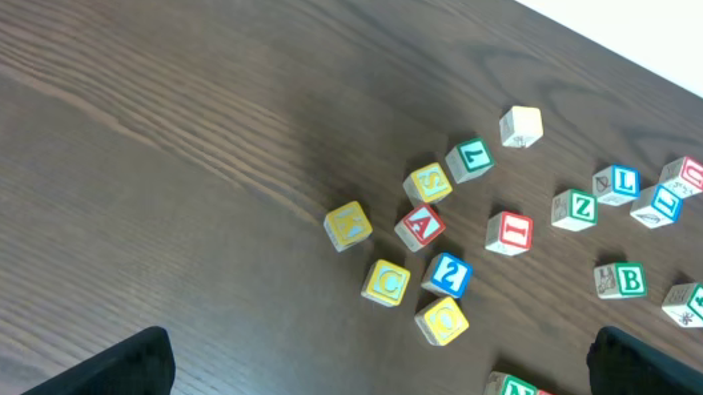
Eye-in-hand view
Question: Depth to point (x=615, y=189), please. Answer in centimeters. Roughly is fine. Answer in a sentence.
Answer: Looking through the camera, point (x=615, y=189) is about 41 cm away.

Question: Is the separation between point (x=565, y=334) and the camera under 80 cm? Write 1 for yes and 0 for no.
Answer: 1

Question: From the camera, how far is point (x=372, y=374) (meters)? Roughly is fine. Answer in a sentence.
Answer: Point (x=372, y=374) is at a depth of 0.36 m.

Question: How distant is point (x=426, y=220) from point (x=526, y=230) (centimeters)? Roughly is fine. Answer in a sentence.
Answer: The straight-line distance between point (x=526, y=230) and point (x=426, y=220) is 9 cm.

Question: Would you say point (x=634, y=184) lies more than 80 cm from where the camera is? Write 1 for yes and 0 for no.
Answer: 0

